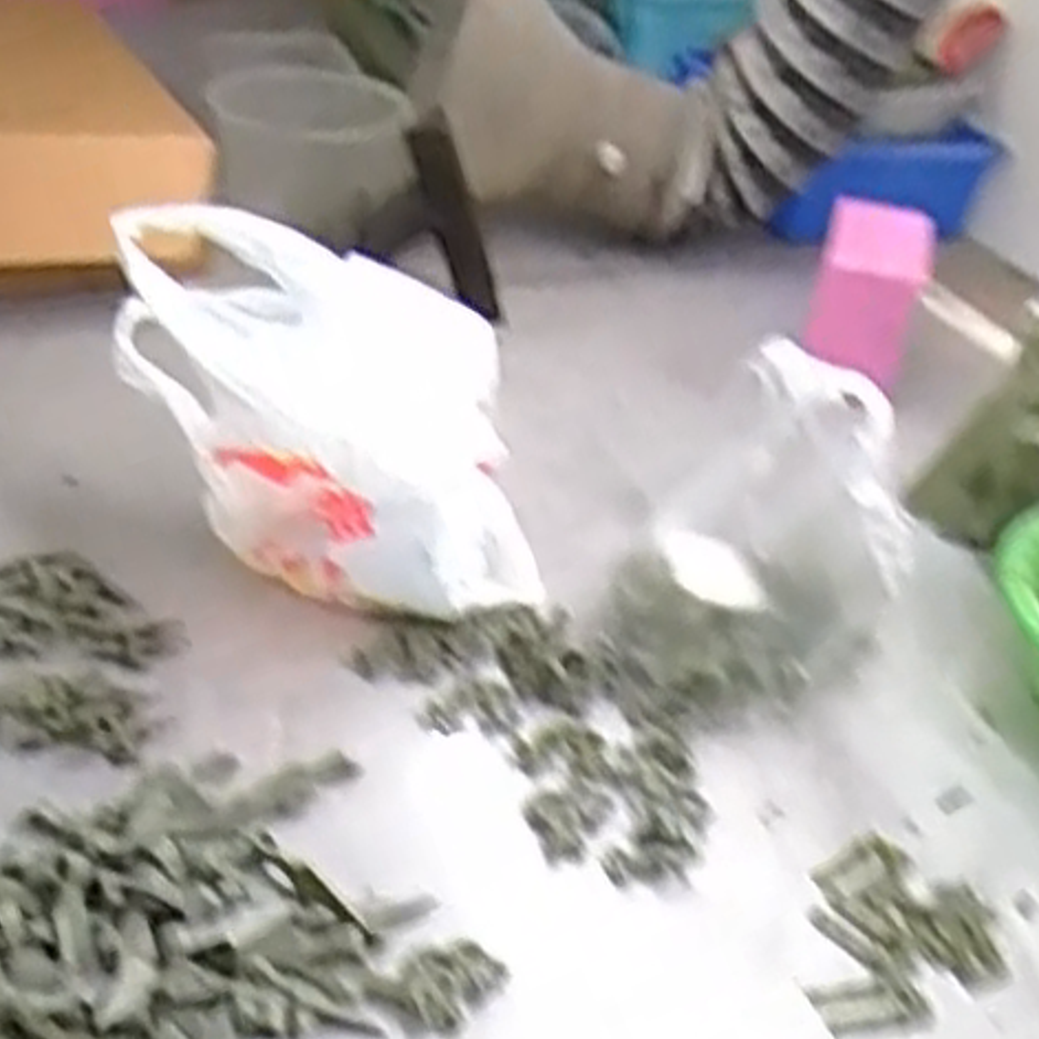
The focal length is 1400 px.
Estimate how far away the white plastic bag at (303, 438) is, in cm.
64.4
